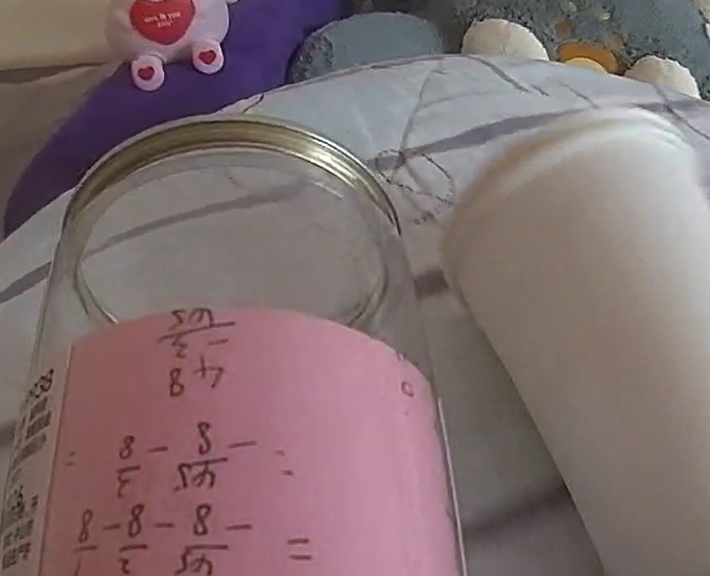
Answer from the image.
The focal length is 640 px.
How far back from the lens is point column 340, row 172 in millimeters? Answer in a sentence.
The camera is separated from point column 340, row 172 by 110 millimeters.
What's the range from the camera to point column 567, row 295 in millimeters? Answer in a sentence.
In this image, the depth of point column 567, row 295 is roughly 123 millimeters.
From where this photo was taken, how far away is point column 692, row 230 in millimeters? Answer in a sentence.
Point column 692, row 230 lies at roughly 121 millimeters from the camera.
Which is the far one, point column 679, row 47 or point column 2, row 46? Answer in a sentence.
Of point column 679, row 47 and point column 2, row 46, the more distant from the viewpoint is point column 2, row 46.
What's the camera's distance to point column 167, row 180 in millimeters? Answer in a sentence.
The range from the camera to point column 167, row 180 is 100 millimeters.
